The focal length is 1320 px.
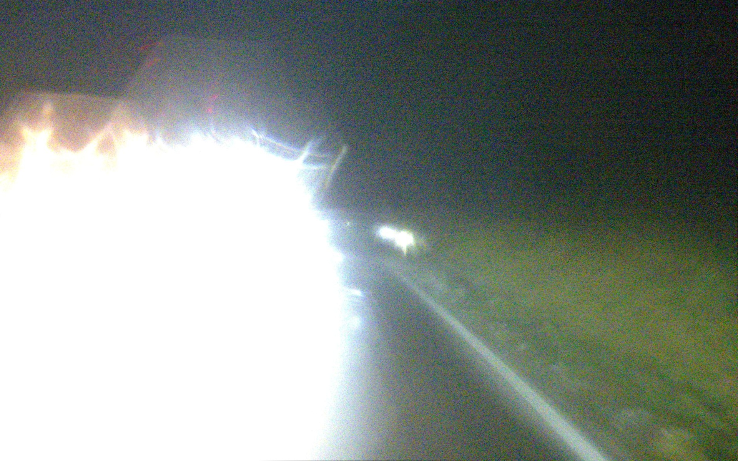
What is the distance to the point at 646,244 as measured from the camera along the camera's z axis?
69.7 feet

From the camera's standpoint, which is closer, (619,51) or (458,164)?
(619,51)

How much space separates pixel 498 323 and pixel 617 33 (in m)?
12.1

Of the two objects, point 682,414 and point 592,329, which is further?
point 592,329

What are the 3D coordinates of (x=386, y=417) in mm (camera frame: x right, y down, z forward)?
(145, 1388, 9620)

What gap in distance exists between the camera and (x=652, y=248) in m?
20.2

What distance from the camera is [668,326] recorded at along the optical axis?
14.8m

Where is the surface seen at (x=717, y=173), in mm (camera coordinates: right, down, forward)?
(6050, -906, 22702)

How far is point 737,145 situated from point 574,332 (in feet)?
24.5

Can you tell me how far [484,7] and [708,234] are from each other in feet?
137

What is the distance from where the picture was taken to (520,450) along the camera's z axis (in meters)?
8.58

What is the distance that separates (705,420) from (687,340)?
13.3ft

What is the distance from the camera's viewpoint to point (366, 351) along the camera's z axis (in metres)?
14.0

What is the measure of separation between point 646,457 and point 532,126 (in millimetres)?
32410

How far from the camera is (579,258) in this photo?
23.7m

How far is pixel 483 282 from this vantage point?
2657cm

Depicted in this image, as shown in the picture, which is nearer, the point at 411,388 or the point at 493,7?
the point at 411,388

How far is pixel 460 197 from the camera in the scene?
194 feet

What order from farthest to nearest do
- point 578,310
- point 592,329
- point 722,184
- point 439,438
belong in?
point 722,184, point 578,310, point 592,329, point 439,438

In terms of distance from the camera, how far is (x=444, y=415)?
32.3 ft

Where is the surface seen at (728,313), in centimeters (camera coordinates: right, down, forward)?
(395, 95, 1439)

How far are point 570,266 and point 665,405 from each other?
519 inches

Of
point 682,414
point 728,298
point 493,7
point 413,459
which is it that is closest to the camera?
point 413,459
